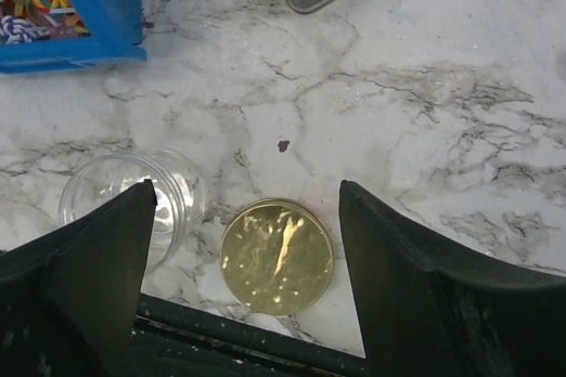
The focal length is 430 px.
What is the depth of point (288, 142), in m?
0.310
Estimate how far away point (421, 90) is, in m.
0.293
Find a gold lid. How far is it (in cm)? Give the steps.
Position in the image: (278, 254)
Edge pixels: (277, 199), (277, 314)
Span in the image = 314 − 199 = 115 px
Actual span ≈ 8.3 cm
Depth = focal length × actual span / span in the image = 430 × 8.3 / 115 = 31.0 cm
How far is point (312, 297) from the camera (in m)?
0.300
